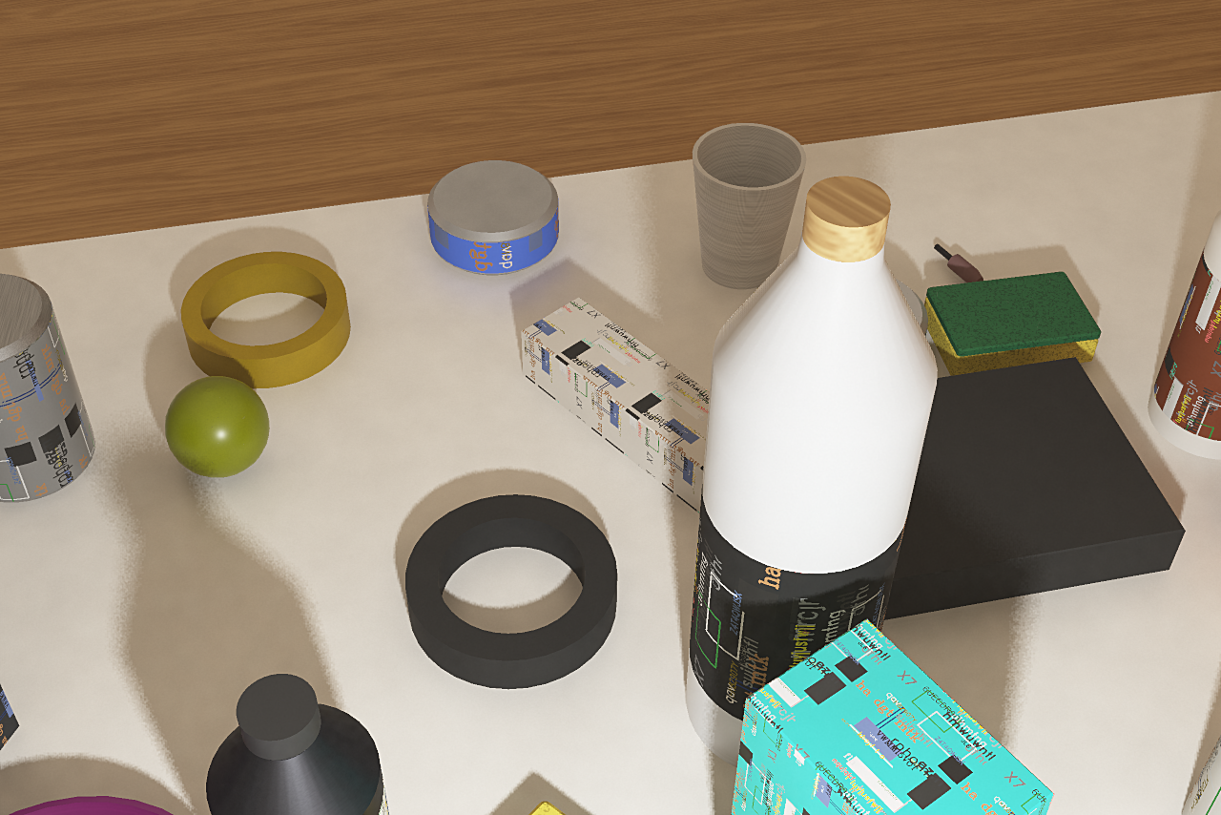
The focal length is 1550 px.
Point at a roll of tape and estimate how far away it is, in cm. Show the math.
Pixel: (514, 650)
Edges: (406, 591), (616, 591)
Span in the image = 616 - 406 = 210 px
True span: about 10.7 cm
Distance from the camera = focal length * true span / span in the image = 1550 * 10.7 / 210 = 79.0 cm
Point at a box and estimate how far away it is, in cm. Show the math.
Pixel: (622, 393)
Edges: (600, 435), (661, 357)
Span in the image = sqrt((661 - 600)^2 + (435 - 357)^2) = 99 px
True span: about 5.7 cm
Distance from the camera = focal length * true span / span in the image = 1550 * 5.7 / 99 = 89.2 cm
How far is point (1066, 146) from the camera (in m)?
1.109
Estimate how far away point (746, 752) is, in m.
0.600
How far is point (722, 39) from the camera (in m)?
2.345
